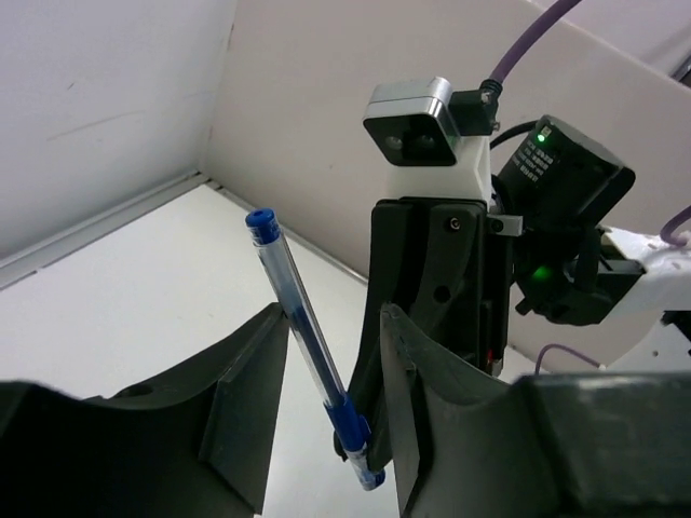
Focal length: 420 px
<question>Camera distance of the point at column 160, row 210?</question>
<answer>767 millimetres</answer>
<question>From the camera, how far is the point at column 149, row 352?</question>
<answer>561 millimetres</answer>
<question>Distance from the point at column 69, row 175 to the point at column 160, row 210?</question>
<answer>164 millimetres</answer>
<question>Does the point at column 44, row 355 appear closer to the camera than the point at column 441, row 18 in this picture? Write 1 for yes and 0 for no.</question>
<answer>1</answer>
